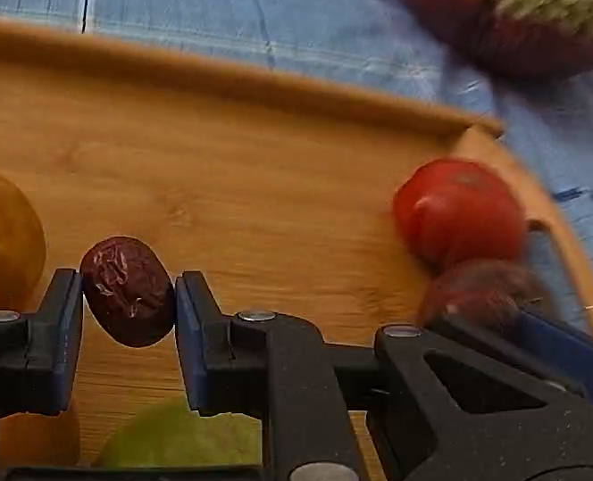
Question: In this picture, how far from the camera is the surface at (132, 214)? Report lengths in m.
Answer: The surface at (132, 214) sits 0.261 metres from the camera.

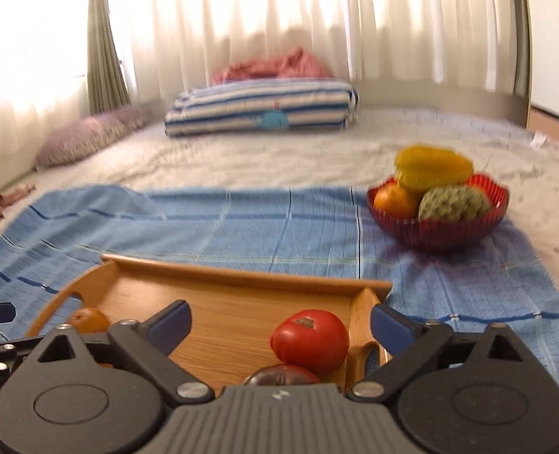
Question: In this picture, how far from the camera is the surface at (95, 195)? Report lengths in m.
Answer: The surface at (95, 195) sits 0.553 metres from the camera.

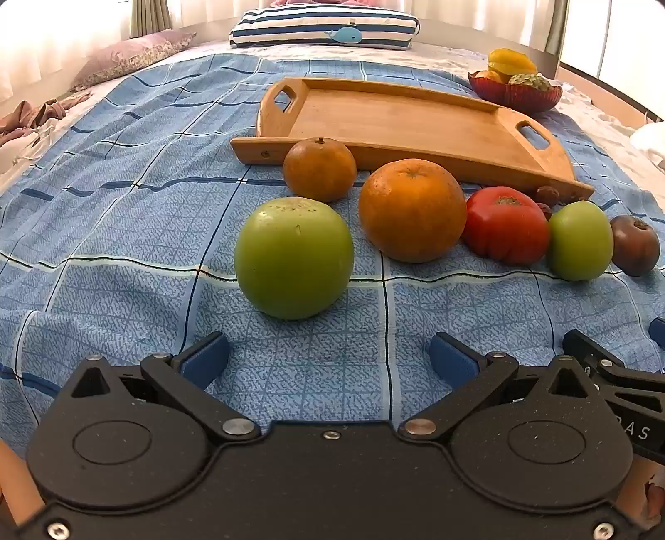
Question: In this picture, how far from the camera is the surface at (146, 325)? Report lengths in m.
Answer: The surface at (146, 325) sits 0.141 metres from the camera.

